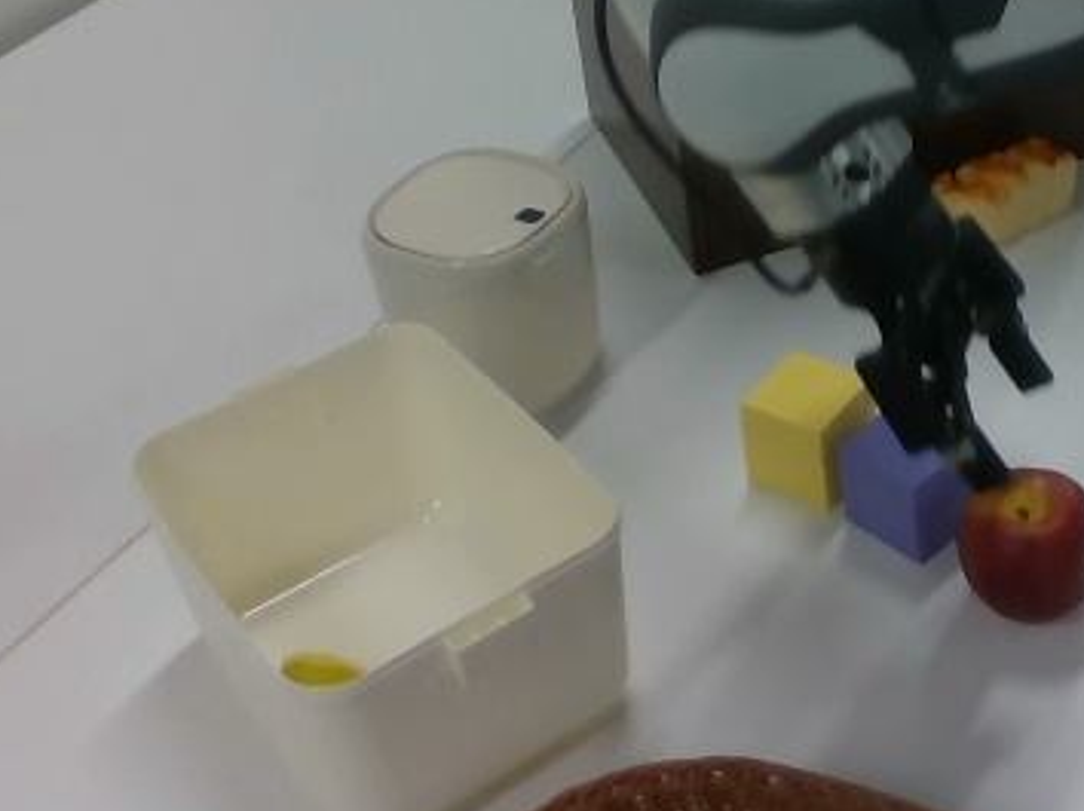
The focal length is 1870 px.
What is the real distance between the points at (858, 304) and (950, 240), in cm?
5.7
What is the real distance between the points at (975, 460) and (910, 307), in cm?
8.4
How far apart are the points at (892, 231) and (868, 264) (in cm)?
2.1
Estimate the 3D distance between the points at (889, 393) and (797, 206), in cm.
10.4
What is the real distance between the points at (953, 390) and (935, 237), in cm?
7.8
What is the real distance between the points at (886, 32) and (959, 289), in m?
0.267
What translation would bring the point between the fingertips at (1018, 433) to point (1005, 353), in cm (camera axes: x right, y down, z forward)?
-0.2, -3.9, 3.2
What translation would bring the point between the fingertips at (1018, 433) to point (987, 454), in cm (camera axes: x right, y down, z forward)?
-2.2, 0.4, -4.9
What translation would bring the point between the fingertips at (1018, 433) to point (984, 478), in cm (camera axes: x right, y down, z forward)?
-2.4, 1.6, -5.0
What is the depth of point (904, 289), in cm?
94.2
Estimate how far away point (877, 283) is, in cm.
94.3
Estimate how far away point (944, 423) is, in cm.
92.8
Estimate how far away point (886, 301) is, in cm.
94.5
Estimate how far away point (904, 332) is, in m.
0.948
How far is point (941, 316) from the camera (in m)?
0.959
